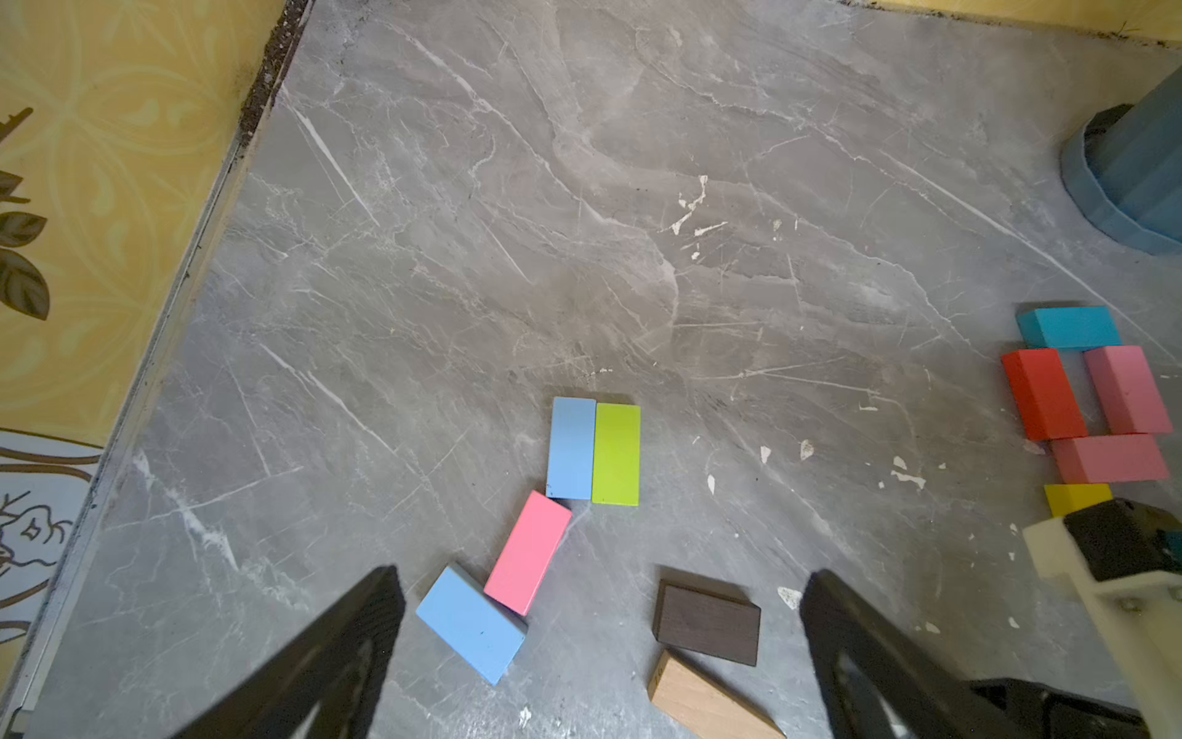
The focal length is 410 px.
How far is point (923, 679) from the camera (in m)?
0.061
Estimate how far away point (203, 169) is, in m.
0.353
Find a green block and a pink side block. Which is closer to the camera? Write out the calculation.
Green block: at (617, 419), depth ≈ 27.4 cm
Pink side block: at (514, 581), depth ≈ 24.5 cm
Compare the depths: 24.5 < 27.4
Closer to the camera: pink side block
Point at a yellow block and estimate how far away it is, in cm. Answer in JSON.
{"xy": [1069, 496], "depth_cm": 27.6}
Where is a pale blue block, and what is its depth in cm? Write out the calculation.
Location: (462, 614)
Opposite edges: (431, 587), (512, 658)
Apparent span = √((512 − 431)² + (658 − 587)²) = 108 px
Real span ≈ 6.0 cm
Distance from the camera = focal length × real span / apparent span = 410 × 6.0 / 108 = 22.8 cm
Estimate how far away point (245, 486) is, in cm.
26.7
